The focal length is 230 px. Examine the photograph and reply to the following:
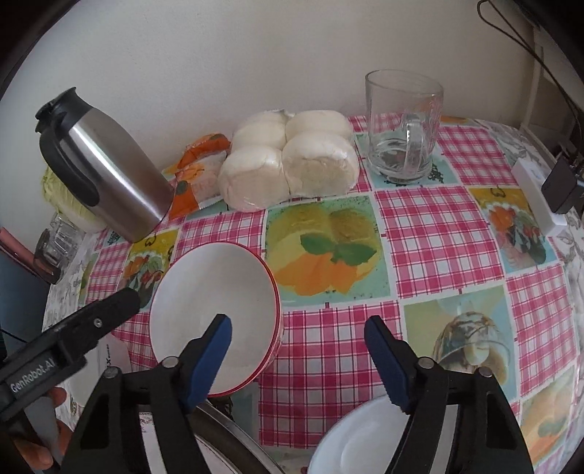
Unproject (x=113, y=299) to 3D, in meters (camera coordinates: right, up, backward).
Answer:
(-0.110, -0.025, -0.101)

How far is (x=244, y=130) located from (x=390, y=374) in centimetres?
25.7

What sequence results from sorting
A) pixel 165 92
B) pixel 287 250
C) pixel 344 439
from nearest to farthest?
1. pixel 344 439
2. pixel 287 250
3. pixel 165 92

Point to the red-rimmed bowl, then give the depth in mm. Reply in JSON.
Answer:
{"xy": [210, 282], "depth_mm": 174}

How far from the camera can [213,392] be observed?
114mm

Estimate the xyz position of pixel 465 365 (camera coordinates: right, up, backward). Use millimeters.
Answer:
(139, -89, -129)

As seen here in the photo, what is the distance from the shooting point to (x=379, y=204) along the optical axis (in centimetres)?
21.5

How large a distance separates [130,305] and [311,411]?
0.15m

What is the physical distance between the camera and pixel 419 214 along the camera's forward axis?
19.8cm

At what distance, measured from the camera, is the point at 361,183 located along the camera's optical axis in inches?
9.24

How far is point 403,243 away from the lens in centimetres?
18.9

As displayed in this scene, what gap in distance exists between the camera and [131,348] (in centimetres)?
20.8

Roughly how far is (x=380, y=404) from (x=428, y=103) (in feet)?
0.75

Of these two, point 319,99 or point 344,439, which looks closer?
point 344,439

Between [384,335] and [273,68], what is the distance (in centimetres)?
37.7

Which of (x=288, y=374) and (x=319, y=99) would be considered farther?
(x=319, y=99)

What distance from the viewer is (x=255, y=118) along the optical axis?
0.749ft

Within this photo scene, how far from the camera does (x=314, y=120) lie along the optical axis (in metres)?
0.20
